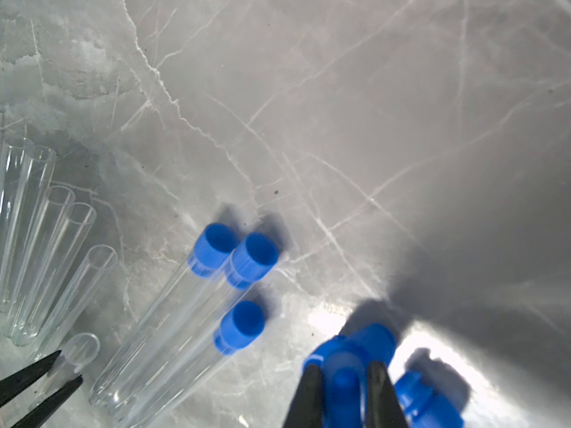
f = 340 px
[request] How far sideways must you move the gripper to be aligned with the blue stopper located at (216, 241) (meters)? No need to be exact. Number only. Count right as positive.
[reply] -0.05
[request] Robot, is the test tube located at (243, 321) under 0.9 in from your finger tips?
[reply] no
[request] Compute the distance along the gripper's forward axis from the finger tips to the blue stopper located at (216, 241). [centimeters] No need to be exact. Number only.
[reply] 5
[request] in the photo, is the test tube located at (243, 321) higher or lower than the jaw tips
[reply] higher
